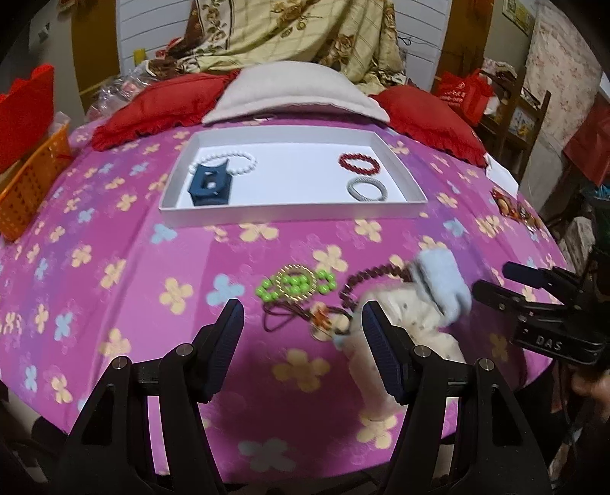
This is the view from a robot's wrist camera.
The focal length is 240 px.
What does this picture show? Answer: It shows black robotic grippers over a purple flowered bed with beaded jewellery, a white tray and pillows on it.
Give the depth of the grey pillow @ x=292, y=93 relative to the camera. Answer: 429 mm
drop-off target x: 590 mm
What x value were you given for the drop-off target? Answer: The drop-off target's x value is 590 mm.
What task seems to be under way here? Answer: Sorting bracelets into a tray.
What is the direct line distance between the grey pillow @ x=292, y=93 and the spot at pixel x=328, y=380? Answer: 517 mm
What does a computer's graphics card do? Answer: It produces the images that are shown on the screen.
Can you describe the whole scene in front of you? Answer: I see a bed with a purple flowered sheet, with a white tray holding a few bracelets and a small dark blue object. Nearer to me is a pile of beaded jewellery and soft cloth-like items, and at the back are a pale pillow and two red ones. Black gripper fingers show at the bottom, and another black gripper is at the right.
